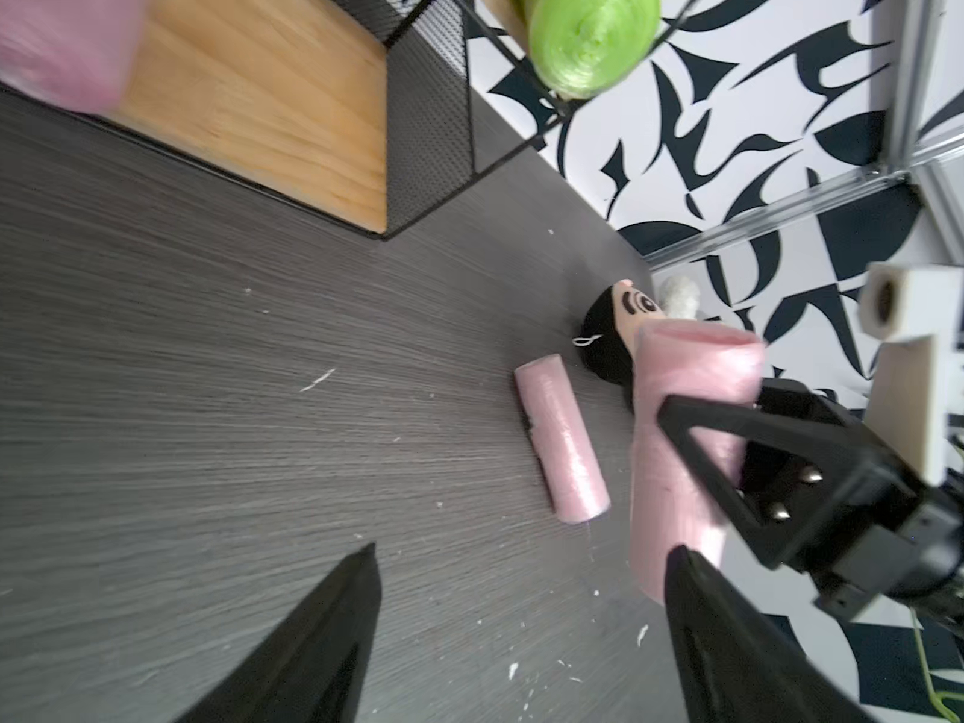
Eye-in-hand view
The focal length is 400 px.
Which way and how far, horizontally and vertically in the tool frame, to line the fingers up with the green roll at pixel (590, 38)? Move the gripper 2.7 centimetres right and 11.5 centimetres up.
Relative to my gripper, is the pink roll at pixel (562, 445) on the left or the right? Hmm, right.
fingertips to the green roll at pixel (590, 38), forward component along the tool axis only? About 11.6 centimetres, forward only.
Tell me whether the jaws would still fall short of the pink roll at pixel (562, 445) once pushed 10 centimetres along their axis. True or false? True
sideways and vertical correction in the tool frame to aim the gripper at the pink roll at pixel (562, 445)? To center the pink roll at pixel (562, 445) on the tool axis, the gripper moves 4.1 centimetres right and 14.2 centimetres down.
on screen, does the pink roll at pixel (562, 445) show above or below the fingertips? In the image, the pink roll at pixel (562, 445) is above the fingertips.
